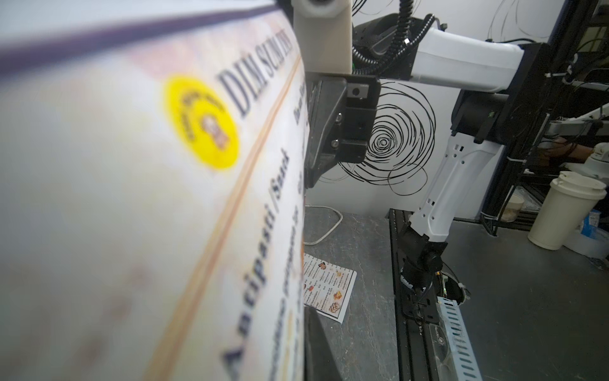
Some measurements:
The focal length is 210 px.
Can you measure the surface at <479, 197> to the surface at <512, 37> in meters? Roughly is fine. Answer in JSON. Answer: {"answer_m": 0.42}
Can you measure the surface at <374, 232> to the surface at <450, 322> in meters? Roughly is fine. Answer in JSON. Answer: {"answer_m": 0.29}
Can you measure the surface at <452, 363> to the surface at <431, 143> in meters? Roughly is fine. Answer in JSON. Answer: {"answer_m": 0.54}
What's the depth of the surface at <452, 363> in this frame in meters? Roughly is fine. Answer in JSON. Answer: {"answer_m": 0.38}
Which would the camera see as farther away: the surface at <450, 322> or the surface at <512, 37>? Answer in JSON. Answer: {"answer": "surface at <512, 37>"}
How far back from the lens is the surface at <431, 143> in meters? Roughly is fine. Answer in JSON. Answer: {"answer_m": 0.67}
